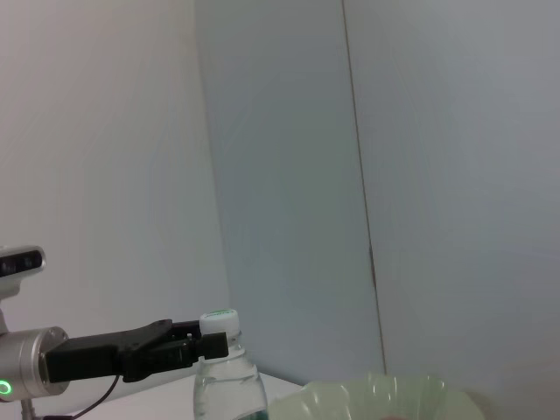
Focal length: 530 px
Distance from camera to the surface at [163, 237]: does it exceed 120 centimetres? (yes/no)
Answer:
no
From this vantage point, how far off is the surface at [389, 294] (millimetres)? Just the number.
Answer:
650
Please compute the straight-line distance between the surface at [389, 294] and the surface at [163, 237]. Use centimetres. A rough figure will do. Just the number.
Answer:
43
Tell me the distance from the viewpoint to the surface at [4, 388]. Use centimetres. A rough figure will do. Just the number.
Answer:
43
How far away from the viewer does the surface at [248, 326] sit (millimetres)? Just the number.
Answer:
941
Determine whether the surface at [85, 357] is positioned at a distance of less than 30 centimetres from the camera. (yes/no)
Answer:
no
